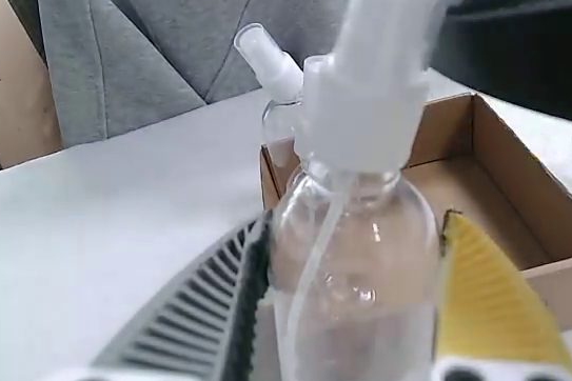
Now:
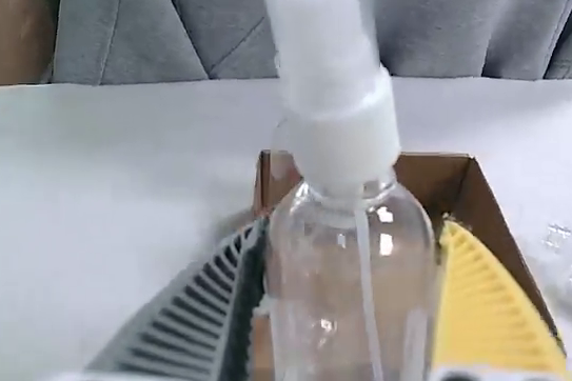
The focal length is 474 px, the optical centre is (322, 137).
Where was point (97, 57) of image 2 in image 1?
[95, 114]
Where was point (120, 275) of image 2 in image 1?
hidden
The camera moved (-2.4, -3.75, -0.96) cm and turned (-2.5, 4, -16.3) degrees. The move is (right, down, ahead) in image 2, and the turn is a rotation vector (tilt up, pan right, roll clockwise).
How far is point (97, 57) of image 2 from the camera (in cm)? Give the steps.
Same point in image 1: (95, 114)
Lens distortion: small
Without the rotation = (95, 114) rotated by (2.5, -4, 16.3) degrees = (71, 22)
Disparity in y = 22 - 57 = -35 px
Pixels from centre = 22 - 137 = -115 px
Depth = (focal length * move down - pixels from centre * move ahead) / disparity = (474 * (-3.75) - (-115) * (-0.96)) / (-35) = (-1777.5 - 110.4) / (-35) = -1887.9 / (-35) = 53.9 cm
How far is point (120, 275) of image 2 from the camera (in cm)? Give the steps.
Same point in image 1: hidden, so can't triangulate
Depth by eye ~ 33.8 cm
